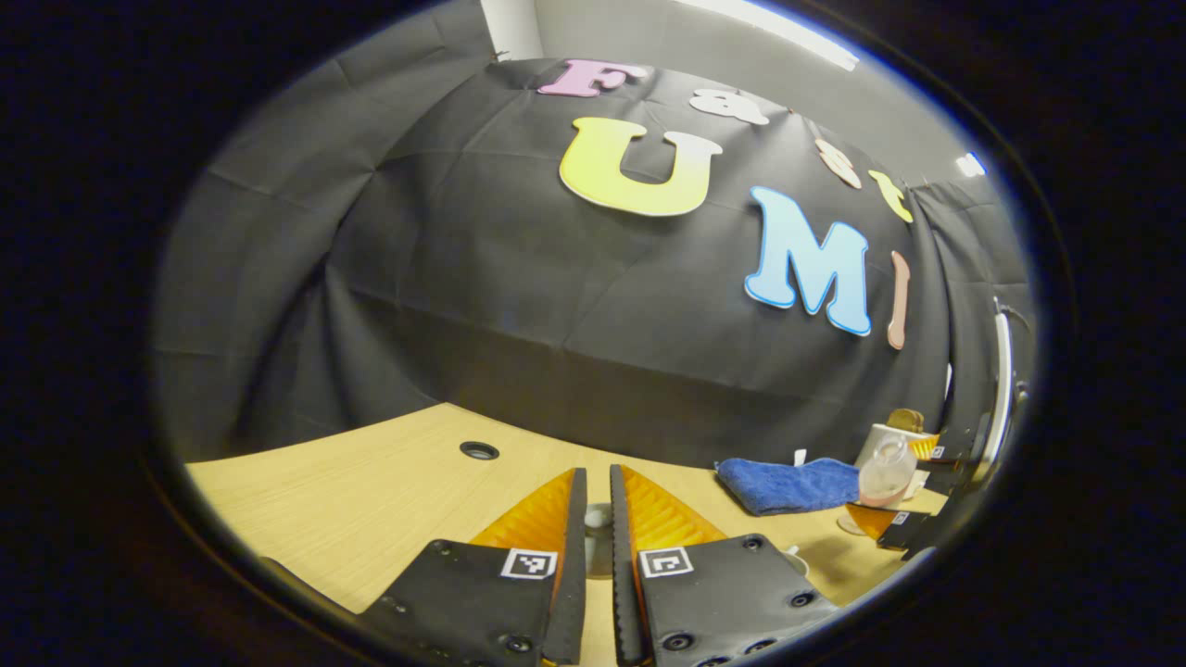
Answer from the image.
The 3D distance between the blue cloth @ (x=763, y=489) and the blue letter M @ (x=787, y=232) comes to 23.1 in.
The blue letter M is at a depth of 20.3 in.
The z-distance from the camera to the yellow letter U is 20.9 in.
